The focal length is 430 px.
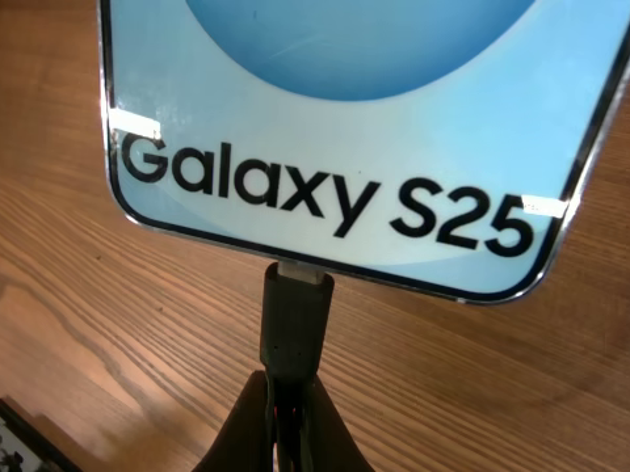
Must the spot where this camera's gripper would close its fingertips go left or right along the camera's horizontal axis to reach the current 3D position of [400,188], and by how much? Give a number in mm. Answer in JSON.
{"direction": "right", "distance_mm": 19}

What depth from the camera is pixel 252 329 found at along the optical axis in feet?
1.204

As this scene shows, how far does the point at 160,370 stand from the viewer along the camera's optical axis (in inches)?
15.50

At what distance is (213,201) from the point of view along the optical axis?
0.067m

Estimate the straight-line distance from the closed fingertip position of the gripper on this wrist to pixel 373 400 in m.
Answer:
0.251

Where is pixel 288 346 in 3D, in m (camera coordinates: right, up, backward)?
(-0.006, -0.023, -0.087)

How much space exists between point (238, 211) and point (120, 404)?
41.7 centimetres

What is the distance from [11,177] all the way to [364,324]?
48.7 centimetres

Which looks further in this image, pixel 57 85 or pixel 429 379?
pixel 57 85

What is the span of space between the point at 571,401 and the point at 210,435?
0.908 feet

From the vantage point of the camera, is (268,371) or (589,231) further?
(589,231)

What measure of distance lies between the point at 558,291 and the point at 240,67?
0.298 m

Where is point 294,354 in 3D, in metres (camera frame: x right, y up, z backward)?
(-0.004, -0.024, -0.087)

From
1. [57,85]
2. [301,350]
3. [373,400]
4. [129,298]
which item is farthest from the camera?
[57,85]

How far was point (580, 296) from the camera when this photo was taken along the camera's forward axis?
11.43 inches

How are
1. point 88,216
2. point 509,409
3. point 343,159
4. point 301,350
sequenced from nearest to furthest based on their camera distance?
point 343,159, point 301,350, point 509,409, point 88,216

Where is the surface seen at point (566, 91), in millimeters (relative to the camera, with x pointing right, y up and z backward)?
(30, 18, -53)

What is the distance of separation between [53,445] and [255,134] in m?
0.506

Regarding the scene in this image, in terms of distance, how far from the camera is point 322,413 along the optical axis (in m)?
0.071

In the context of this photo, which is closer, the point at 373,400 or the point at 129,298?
the point at 373,400

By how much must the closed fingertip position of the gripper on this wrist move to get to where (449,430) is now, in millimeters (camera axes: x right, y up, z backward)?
(100, -102, -208)

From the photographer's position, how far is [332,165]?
0.062 metres

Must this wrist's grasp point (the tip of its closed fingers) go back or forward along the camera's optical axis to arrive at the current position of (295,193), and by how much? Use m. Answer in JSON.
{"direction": "back", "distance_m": 0.031}

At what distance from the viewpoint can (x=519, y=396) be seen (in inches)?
11.51

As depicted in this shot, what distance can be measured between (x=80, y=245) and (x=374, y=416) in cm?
35.5

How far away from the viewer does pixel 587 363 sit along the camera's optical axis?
283mm

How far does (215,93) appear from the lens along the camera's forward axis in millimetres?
62
